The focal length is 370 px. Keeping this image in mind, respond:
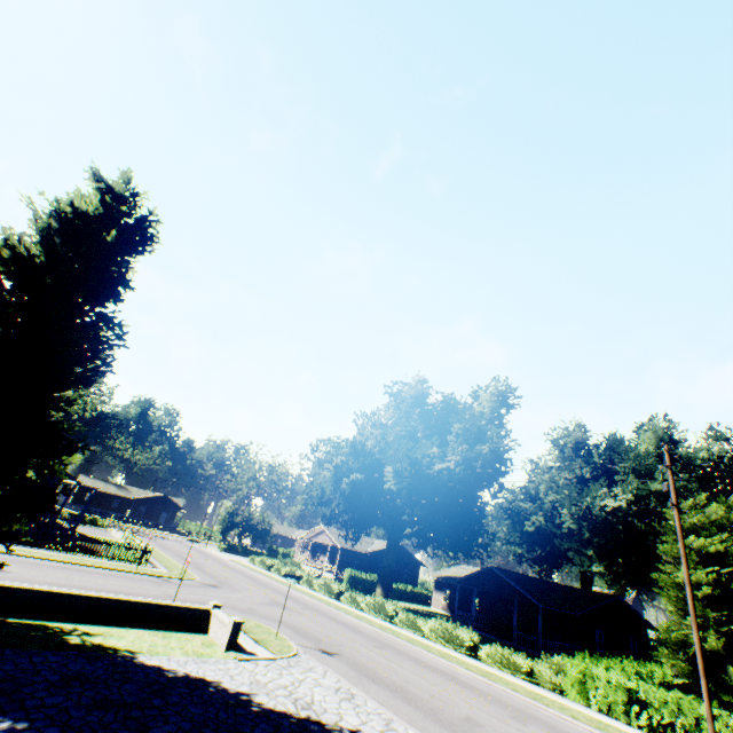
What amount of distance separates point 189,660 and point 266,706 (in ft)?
11.4

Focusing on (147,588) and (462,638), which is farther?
(462,638)

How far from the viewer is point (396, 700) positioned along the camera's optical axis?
1245 centimetres

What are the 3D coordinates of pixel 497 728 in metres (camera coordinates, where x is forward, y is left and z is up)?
(12.11, -4.33, -11.98)

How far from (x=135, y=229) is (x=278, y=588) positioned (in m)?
30.7

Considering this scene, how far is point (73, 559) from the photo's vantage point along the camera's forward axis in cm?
2272

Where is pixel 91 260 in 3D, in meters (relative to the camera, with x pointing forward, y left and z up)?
(13.13, 9.87, 3.80)

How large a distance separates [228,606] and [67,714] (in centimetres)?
1453

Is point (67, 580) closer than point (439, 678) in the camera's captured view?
No

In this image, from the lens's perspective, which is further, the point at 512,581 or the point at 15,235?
the point at 512,581

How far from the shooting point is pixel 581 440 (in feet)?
160

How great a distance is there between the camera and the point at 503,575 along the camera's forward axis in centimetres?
3378

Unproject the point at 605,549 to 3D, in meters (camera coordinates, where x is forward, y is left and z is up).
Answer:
(41.97, -27.35, -20.92)

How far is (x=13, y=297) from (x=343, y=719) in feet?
55.2

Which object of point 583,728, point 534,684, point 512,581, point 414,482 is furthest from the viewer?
point 512,581

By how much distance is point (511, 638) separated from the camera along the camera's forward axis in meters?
35.2

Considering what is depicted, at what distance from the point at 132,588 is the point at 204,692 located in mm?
12937

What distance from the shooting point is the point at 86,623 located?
1273 cm

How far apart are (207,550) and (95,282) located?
50.8 m

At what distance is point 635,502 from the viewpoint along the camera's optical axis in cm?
3978

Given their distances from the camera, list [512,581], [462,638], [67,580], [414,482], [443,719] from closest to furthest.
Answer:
[443,719], [67,580], [462,638], [414,482], [512,581]

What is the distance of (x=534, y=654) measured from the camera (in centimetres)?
2941

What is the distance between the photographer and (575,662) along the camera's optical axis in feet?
61.1
